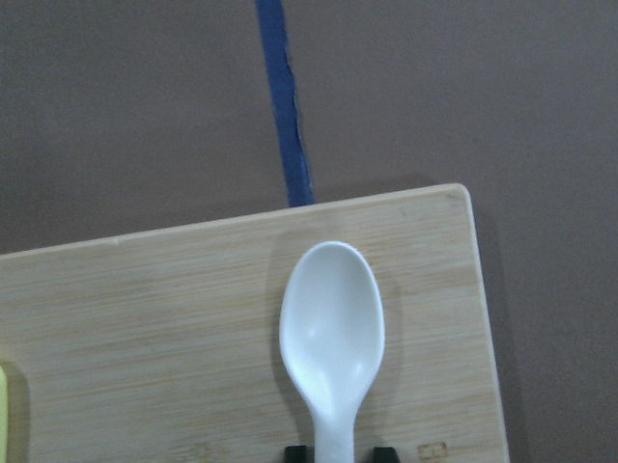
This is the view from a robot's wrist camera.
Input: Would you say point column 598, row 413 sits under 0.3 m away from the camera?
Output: Yes
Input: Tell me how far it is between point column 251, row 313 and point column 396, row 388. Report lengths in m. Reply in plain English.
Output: The actual distance between point column 251, row 313 and point column 396, row 388 is close to 0.060 m.
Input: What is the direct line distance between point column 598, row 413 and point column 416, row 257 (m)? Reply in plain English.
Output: From point column 598, row 413 to point column 416, row 257 it is 0.104 m.
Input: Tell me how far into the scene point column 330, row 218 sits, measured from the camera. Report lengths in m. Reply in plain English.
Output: Seen from the camera, point column 330, row 218 lies at a depth of 0.166 m.
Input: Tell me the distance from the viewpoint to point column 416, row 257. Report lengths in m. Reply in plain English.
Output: The distance from the camera to point column 416, row 257 is 0.166 m.
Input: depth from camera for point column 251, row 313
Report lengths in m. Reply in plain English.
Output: Looking through the camera, point column 251, row 313 is about 0.164 m away.
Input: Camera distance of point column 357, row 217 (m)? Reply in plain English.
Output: The distance between the lens and point column 357, row 217 is 0.166 m.
